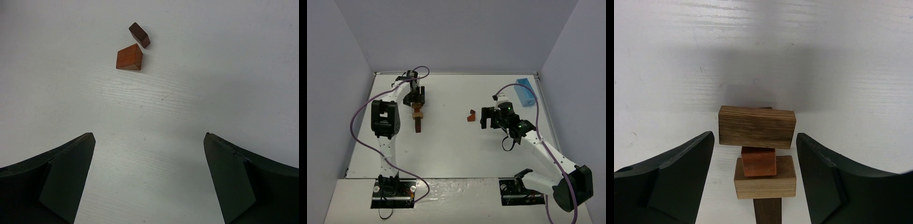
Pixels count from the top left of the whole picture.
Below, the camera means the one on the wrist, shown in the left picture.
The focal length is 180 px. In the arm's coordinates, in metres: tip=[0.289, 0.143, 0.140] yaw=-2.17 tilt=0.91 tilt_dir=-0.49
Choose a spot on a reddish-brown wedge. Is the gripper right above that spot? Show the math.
Reddish-brown wedge: pixel (129, 58)
Spot straight below the gripper: (162, 128)
Error right in the image ~ -0.043 m
Error up in the image ~ 0.102 m
Image right, in the arm's axes = (cos(yaw), sin(yaw)) = (cos(-2.17), sin(-2.17)) = (-0.564, -0.826)
Image up, in the arm's axes = (-sin(yaw), cos(yaw)) = (0.826, -0.564)
Move = error right * image right + error up * image up = -0.043 * (-0.564, -0.826) + 0.102 * (0.826, -0.564) = (0.109, -0.022) m
Goal = tip + move = (0.289, 0.143) + (0.109, -0.022) = (0.398, 0.121) m
Distance to move = sqrt(0.109**2 + (-0.022)**2) = 0.111 m
Lined up (within 0.02 m)? 0.111 >= 0.02, so no
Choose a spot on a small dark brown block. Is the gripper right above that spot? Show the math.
Small dark brown block: pixel (139, 35)
Spot straight below the gripper: (162, 128)
Error right in the image ~ -0.028 m
Error up in the image ~ 0.137 m
Image right, in the arm's axes = (cos(yaw), sin(yaw)) = (cos(-2.17), sin(-2.17)) = (-0.564, -0.826)
Image up, in the arm's axes = (-sin(yaw), cos(yaw)) = (0.826, -0.564)
Move = error right * image right + error up * image up = -0.028 * (-0.564, -0.826) + 0.137 * (0.826, -0.564) = (0.129, -0.054) m
Goal = tip + move = (0.289, 0.143) + (0.129, -0.054) = (0.418, 0.089) m
Distance to move = sqrt(0.129**2 + (-0.054)**2) = 0.140 m
Lined up (within 0.02 m)? 0.140 >= 0.02, so no
